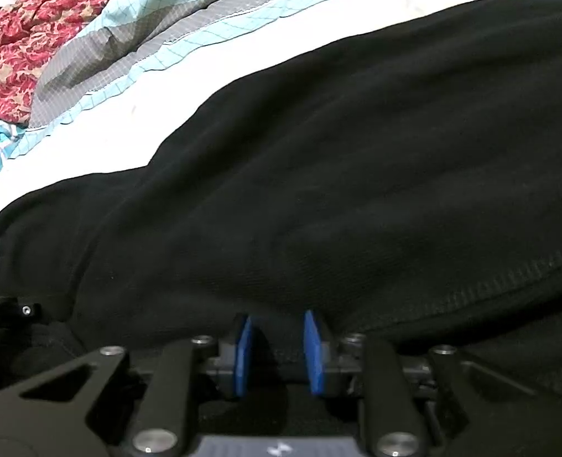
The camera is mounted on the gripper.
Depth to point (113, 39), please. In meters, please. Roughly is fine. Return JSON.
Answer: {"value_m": 0.73}
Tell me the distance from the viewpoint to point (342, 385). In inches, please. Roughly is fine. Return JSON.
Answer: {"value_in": 4}
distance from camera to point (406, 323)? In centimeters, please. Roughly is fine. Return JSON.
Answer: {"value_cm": 12}
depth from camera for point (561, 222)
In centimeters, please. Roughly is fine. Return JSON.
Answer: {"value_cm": 11}
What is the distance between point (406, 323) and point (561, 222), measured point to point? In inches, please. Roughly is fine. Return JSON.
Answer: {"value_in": 2}
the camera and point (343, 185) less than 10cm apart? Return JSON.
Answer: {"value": false}
